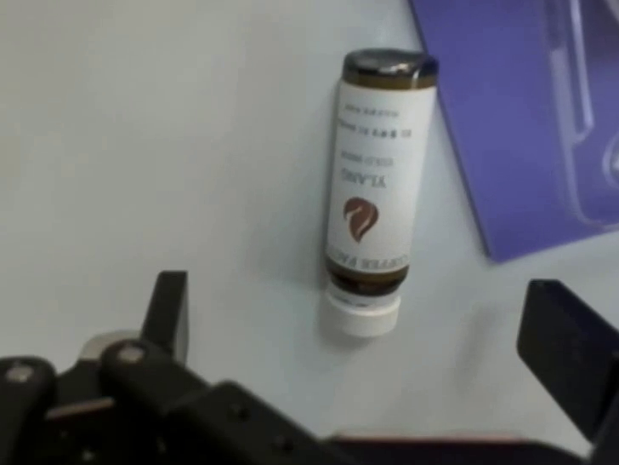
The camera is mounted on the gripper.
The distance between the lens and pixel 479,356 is twenty-one centimetres.
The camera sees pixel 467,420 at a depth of twenty-three centimetres.
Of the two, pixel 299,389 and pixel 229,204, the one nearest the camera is pixel 229,204.
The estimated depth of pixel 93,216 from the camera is twenty centimetres.
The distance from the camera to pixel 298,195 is nineteen centimetres.
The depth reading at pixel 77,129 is eighteen centimetres.
